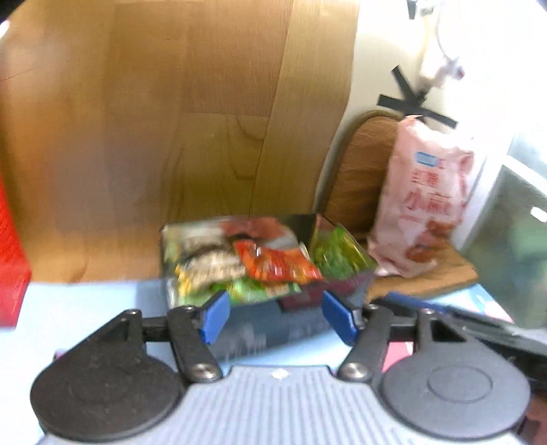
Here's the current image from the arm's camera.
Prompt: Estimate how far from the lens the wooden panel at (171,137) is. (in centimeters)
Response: 23.3

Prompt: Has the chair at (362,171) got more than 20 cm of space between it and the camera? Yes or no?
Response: Yes

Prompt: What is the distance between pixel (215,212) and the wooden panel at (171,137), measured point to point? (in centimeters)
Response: 11.4

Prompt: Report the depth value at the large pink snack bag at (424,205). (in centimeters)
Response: 30.0

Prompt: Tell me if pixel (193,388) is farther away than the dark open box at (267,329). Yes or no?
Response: No

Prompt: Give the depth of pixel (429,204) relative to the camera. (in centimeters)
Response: 30.0

